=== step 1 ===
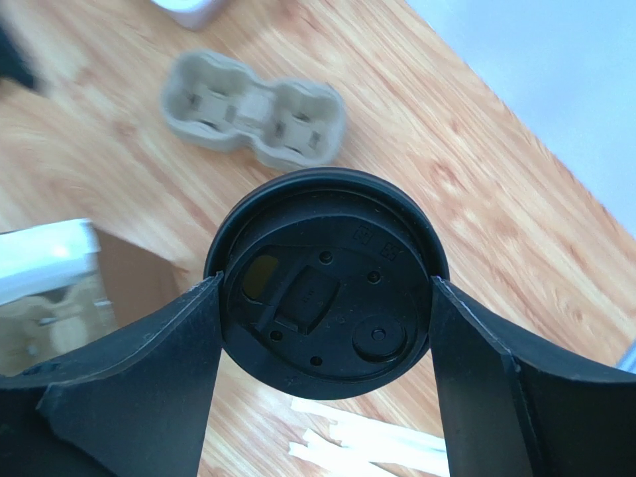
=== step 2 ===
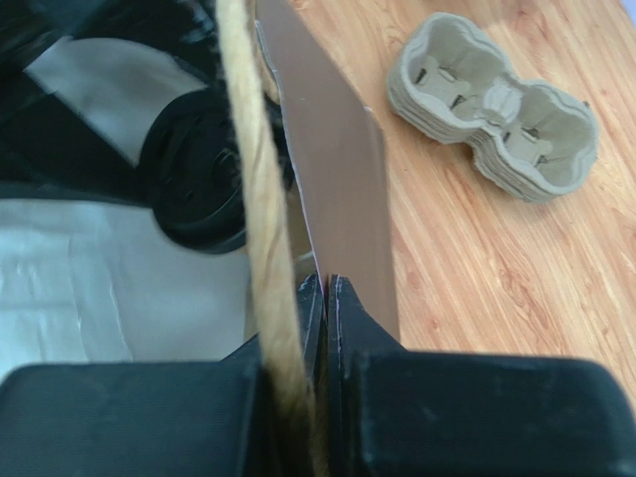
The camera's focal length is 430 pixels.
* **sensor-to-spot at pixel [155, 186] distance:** 21 centimeters
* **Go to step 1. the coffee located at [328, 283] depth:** 14 centimeters
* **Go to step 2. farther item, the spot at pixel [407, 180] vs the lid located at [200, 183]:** the spot at pixel [407, 180]
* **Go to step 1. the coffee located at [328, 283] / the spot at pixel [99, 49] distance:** 58 centimeters
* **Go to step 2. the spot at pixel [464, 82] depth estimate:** 44 centimeters
